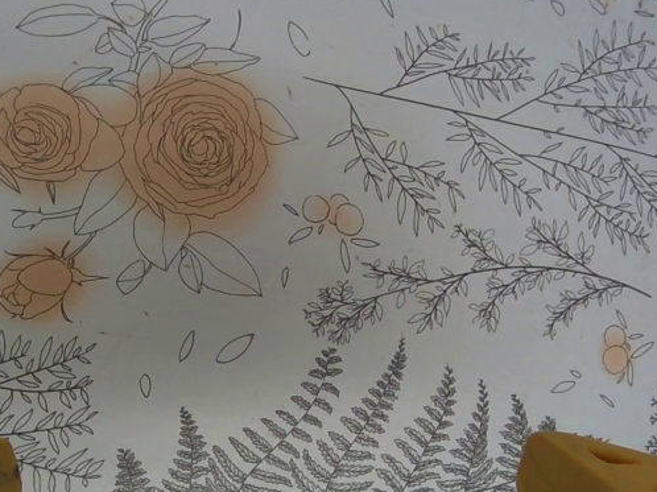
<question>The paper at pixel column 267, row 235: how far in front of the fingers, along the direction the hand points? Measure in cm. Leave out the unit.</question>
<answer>6.9</answer>
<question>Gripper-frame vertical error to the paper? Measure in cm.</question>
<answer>up by 1.6</answer>
